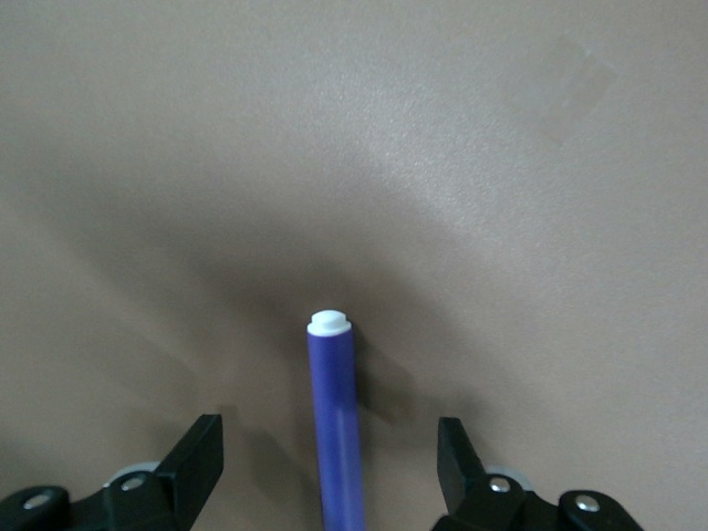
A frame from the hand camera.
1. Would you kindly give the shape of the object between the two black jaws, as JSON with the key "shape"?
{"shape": "cylinder"}
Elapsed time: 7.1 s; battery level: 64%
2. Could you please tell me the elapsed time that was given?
The elapsed time given is 7.1 s.
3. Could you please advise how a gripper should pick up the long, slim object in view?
Close the jaws gently around the middle of its body, keeping them square to its length so it doesn't roll or slip.
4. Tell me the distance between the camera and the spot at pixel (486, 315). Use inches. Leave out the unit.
6.0
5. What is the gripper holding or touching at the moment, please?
Nothing that can be seen
